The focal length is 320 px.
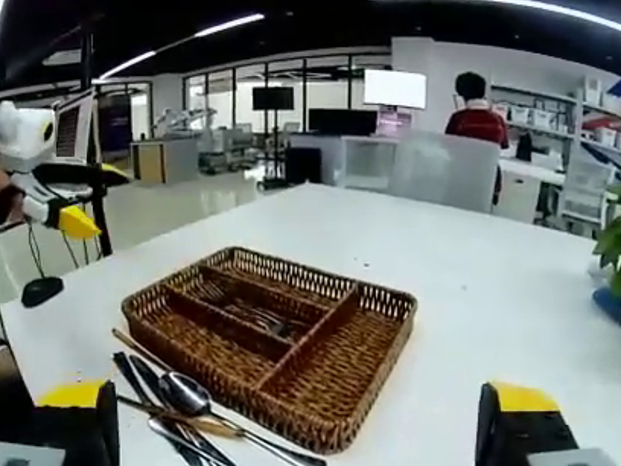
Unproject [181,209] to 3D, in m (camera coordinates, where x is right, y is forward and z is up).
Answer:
(-1.600, 3.782, 0.304)

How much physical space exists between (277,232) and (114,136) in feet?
19.432

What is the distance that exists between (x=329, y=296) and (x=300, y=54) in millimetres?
5729

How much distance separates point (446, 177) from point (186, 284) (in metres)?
1.012

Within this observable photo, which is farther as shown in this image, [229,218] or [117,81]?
[117,81]

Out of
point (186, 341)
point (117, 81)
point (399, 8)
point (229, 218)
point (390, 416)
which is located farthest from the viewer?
point (117, 81)

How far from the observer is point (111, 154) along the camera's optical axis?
517.8 cm

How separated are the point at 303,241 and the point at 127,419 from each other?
55.0cm

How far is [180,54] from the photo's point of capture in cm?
510.9

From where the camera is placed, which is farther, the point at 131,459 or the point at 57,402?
the point at 131,459

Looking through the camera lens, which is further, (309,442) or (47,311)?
(47,311)

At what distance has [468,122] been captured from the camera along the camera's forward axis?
184.3cm

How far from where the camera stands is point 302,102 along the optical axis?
5.373 meters

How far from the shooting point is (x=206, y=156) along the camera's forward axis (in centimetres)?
549.1

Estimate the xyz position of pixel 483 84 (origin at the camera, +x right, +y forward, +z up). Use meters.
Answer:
(1.179, 1.783, 1.009)

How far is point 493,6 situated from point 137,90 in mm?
6157

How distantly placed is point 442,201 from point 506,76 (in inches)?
162.67

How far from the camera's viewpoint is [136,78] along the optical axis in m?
5.108

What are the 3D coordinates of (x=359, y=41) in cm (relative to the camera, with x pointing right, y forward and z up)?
(88.4, 478.3, 328.5)

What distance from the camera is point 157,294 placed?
1.473 feet

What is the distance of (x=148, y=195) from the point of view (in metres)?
4.393

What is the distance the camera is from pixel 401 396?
321 millimetres

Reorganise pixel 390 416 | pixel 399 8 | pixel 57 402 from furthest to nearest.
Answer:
pixel 399 8 → pixel 390 416 → pixel 57 402
